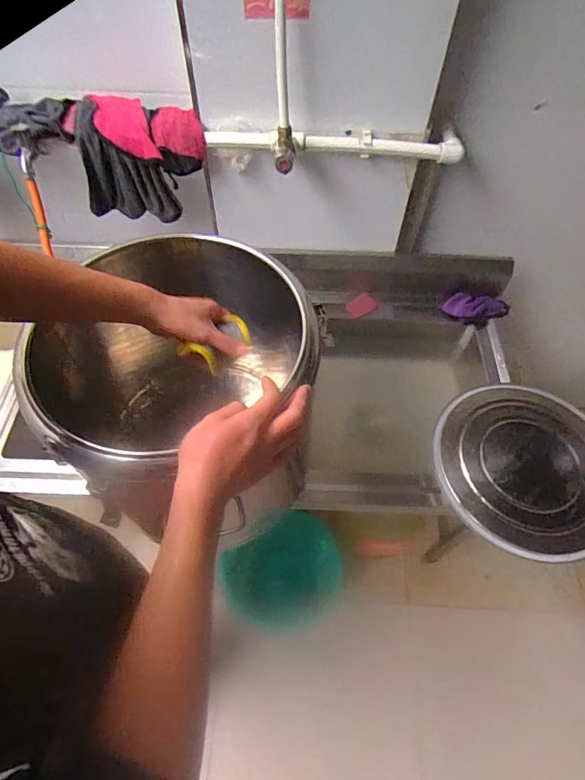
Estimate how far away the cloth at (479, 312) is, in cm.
113.7
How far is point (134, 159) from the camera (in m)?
0.83
